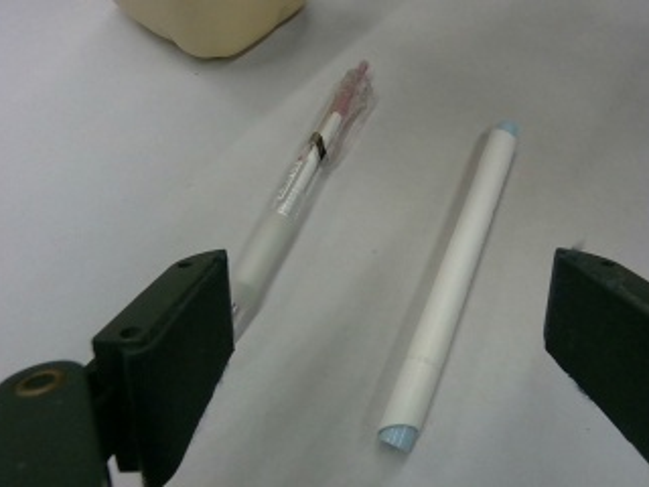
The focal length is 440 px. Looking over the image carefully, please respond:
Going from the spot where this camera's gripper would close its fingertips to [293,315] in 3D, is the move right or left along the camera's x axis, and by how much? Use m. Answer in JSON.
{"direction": "left", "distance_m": 0.029}

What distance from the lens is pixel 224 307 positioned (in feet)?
0.315

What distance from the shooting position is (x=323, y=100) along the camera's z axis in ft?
0.706

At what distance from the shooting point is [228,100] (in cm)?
21.3

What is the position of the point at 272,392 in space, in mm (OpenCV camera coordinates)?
(-18, 51, 153)

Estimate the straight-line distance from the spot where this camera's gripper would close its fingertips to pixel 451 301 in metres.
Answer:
0.060

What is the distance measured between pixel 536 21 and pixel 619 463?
23.2cm

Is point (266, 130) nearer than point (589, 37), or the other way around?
point (266, 130)

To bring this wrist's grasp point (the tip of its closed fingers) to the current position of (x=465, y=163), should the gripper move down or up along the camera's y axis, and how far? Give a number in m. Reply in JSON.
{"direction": "up", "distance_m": 0.045}

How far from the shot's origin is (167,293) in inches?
3.17

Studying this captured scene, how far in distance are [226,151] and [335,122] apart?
5.1 cm

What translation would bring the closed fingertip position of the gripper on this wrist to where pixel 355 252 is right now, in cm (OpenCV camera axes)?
(-0.5, -0.4, 6.5)

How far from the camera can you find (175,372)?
0.244ft

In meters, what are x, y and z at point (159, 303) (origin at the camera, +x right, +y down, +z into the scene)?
(-0.028, 0.010, 0.077)

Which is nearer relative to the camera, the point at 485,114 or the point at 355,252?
the point at 355,252

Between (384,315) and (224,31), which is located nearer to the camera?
(384,315)

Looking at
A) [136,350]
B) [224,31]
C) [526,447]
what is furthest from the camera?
[224,31]

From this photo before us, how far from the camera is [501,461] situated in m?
0.144

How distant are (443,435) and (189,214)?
0.128 meters

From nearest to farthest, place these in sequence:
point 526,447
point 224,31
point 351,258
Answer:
point 526,447 → point 351,258 → point 224,31

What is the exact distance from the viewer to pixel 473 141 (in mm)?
205

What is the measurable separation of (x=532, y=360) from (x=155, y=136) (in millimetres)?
183

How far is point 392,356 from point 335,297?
0.031 m

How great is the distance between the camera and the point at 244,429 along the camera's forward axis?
14.8cm

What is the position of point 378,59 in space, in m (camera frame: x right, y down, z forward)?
(0.028, -0.096, 0.229)

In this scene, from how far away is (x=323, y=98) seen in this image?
21.6 centimetres

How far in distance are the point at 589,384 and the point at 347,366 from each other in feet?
0.287
